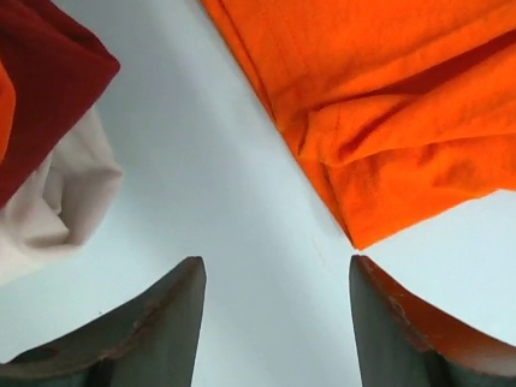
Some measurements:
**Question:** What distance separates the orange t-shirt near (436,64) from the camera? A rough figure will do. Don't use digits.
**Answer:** Twenty centimetres

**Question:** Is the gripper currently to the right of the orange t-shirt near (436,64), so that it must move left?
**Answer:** Nope

